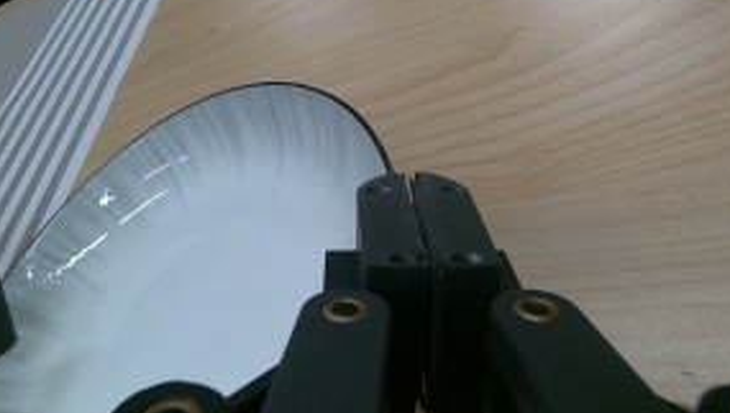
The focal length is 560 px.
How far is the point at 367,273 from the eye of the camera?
0.258ft

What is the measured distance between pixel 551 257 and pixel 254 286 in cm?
9.8

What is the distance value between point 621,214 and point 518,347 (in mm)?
114

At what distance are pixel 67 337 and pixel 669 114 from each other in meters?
0.225

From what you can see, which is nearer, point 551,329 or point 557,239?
point 551,329

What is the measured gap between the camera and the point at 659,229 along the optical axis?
0.156 metres

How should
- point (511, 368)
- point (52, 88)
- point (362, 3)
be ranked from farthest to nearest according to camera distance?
1. point (52, 88)
2. point (362, 3)
3. point (511, 368)

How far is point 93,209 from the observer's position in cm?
21.7

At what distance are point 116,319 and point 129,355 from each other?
0.017 metres

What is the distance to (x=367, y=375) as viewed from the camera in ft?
0.202

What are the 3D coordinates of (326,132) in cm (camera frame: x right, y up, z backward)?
(-1.3, 2.5, -18.4)

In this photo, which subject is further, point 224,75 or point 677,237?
point 224,75

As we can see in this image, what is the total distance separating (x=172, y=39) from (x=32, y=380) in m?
0.245

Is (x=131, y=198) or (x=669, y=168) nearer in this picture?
(x=669, y=168)

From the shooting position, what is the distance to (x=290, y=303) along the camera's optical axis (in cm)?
18.3

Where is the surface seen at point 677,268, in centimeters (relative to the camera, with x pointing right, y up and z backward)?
(8.3, -1.6, -14.8)

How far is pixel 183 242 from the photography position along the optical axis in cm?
21.4

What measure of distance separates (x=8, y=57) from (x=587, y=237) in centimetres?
56.0

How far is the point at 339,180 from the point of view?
183mm

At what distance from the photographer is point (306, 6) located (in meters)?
0.314

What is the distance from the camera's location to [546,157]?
0.609 feet

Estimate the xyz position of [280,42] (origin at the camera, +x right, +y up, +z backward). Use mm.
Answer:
(-47, 90, -303)

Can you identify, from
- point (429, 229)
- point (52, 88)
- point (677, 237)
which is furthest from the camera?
point (52, 88)
